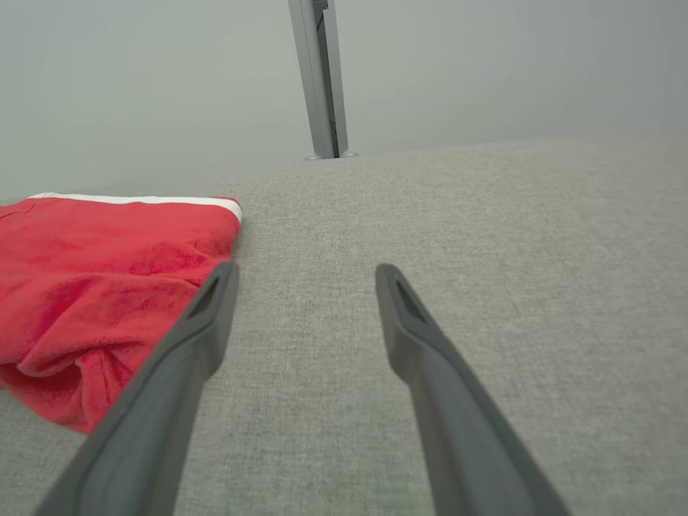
Not the pixel distance, the real one: how far is point [145, 261] from the garment at [62, 279] in cm?
Answer: About 4.0 cm.
Measure point [34, 99] to point [333, 165], straight line. Give it in cm.
Answer: About 68.1 cm.
Say the depth of point [175, 132]. Give it in cm.
Answer: About 63.5 cm.
How far are point [175, 132] and point [375, 488] from each other in cm?
Answer: About 68.9 cm.
